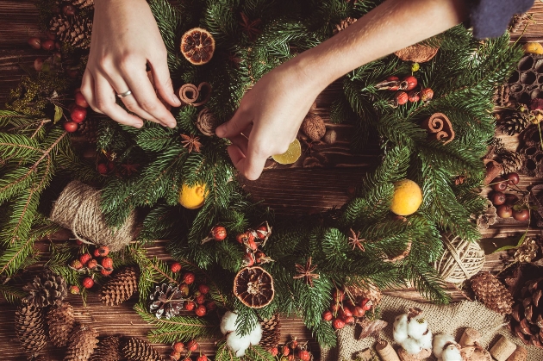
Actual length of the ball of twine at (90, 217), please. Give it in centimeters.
around 9.9 centimeters
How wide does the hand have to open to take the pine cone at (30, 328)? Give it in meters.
around 0.036 meters
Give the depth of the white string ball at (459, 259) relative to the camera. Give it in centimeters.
around 69.5 centimeters
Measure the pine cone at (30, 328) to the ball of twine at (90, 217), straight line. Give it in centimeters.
around 17.3 centimeters
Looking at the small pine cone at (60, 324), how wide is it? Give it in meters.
around 0.035 meters
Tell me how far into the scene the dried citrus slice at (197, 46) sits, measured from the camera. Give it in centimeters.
around 61.9 centimeters
